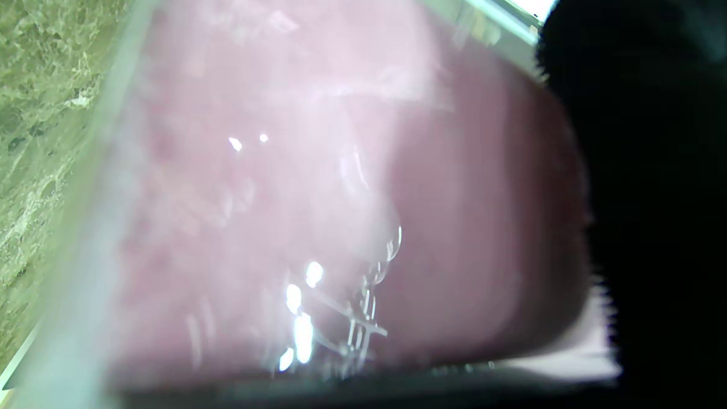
From where this photo was taken, how far away is the surface at (86, 130)?
Roughly 28.1 cm
Now find how far the surface at (52, 121) is from the surface at (7, 72).
Roughly 6.0 cm
Estimate how far from the lens the surface at (31, 389) is.
Roughly 37.4 cm
